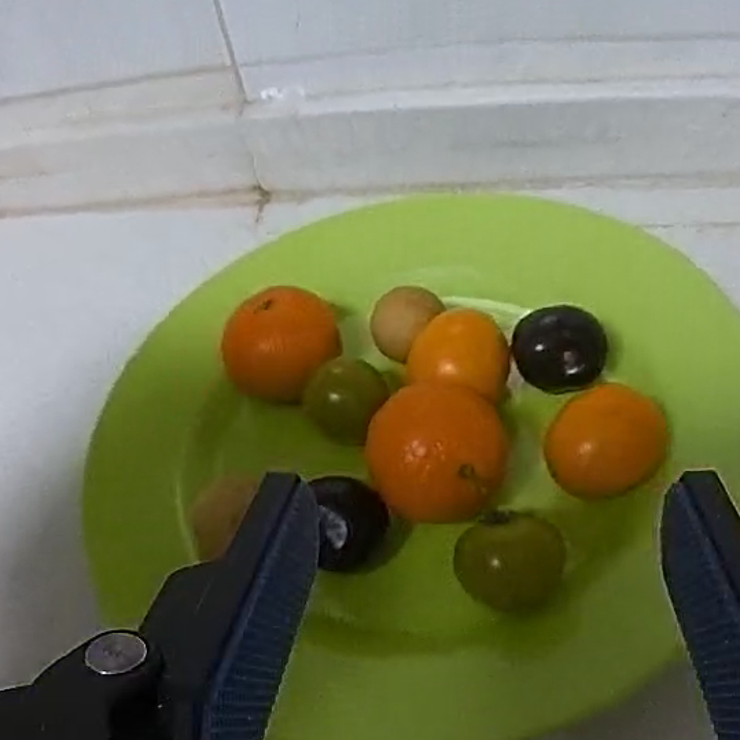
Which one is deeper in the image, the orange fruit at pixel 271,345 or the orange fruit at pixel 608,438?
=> The orange fruit at pixel 271,345
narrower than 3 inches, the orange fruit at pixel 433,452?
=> Yes
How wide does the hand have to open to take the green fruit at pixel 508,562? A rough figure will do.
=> Roughly 1 inch
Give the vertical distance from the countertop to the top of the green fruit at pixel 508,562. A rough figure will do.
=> Roughly 1 inch
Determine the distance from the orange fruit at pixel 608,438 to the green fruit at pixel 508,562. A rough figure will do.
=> Roughly 2 inches
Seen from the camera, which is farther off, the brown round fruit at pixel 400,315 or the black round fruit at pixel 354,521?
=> The brown round fruit
